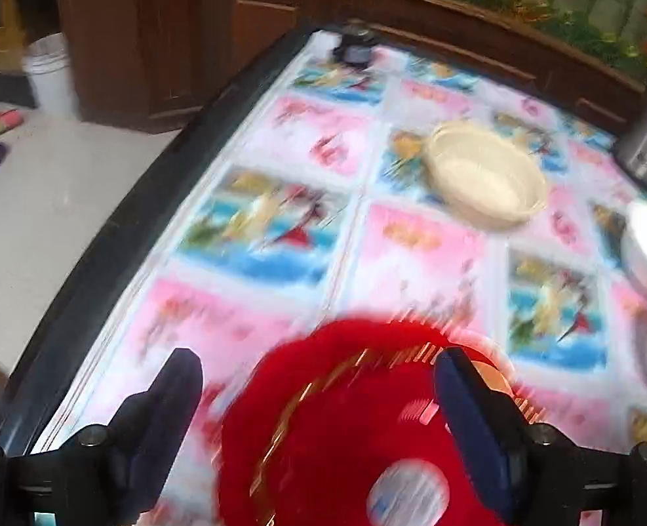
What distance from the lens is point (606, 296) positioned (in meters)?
0.362

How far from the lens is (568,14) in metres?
1.009

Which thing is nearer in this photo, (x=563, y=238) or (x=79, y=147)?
(x=563, y=238)

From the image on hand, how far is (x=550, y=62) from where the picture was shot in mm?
1102

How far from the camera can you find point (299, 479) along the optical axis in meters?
0.179

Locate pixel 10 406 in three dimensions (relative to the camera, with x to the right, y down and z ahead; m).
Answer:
(-0.220, 0.105, 0.210)

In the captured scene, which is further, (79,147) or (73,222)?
(79,147)

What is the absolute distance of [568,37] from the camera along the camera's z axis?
3.422 ft

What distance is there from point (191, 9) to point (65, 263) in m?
0.994

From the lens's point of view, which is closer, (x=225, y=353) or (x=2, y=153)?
(x=225, y=353)

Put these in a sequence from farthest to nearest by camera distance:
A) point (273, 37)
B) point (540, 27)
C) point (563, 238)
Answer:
1. point (273, 37)
2. point (540, 27)
3. point (563, 238)

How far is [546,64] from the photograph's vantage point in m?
1.111

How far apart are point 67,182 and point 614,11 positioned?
2140 mm

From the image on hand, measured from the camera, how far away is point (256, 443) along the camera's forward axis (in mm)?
186

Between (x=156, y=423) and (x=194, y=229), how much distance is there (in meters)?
0.270

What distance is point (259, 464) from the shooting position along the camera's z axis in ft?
0.590

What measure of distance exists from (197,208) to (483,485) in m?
0.326

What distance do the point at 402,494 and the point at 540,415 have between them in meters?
0.154

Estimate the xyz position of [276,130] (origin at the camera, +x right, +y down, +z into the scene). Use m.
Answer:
(-0.052, -0.149, 0.436)

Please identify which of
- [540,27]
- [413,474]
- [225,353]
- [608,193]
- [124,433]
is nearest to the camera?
[124,433]

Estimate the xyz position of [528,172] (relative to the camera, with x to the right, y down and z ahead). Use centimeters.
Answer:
(23.2, -9.9, 40.6)

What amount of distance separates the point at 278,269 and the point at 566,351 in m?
0.268

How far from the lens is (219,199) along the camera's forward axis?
359 millimetres
